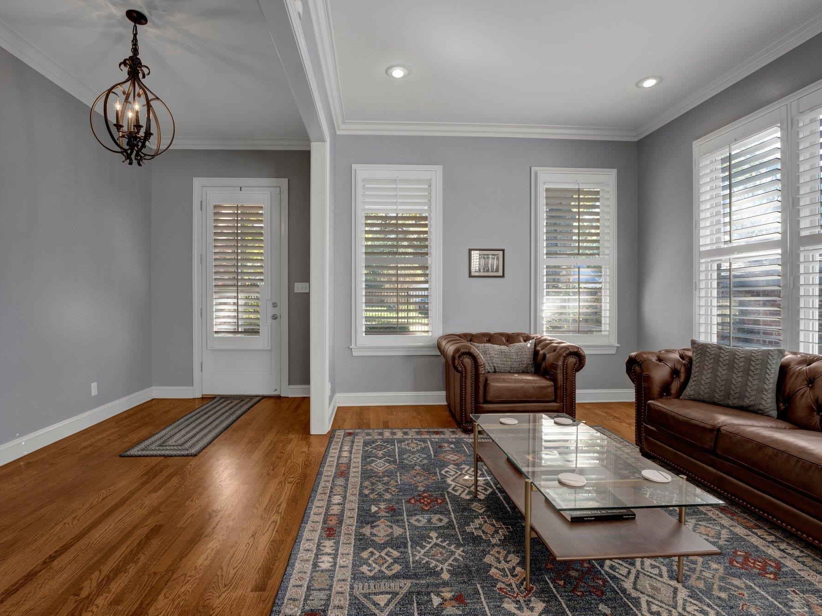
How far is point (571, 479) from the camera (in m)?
1.598
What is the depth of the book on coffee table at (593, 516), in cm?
165.8
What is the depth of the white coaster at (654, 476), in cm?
167.8
